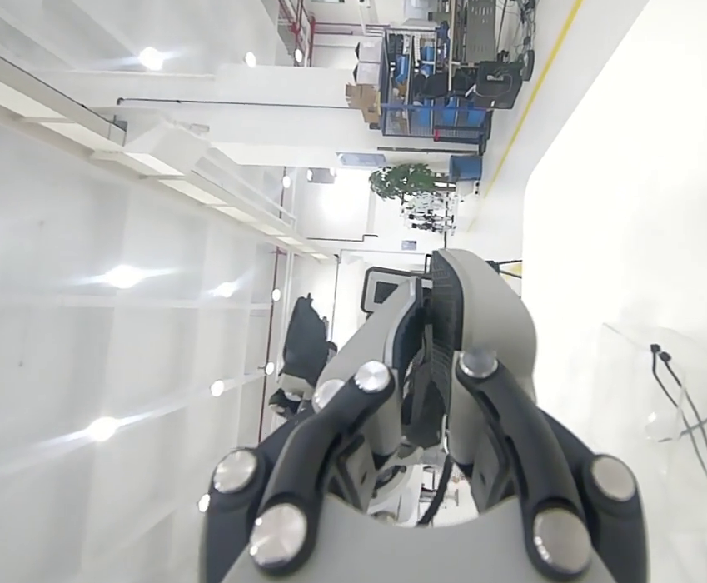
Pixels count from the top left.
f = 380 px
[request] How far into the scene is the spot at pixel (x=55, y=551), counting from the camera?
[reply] 501 centimetres
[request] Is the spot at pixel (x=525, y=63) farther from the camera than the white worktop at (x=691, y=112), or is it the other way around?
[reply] the spot at pixel (x=525, y=63)
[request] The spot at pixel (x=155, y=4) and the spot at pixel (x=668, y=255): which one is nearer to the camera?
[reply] the spot at pixel (x=668, y=255)
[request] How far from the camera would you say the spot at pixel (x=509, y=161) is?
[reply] 362 centimetres
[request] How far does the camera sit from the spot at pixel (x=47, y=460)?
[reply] 497 centimetres
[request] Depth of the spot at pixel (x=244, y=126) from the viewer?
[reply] 540 centimetres
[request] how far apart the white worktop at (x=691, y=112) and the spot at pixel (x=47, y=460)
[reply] 624 centimetres
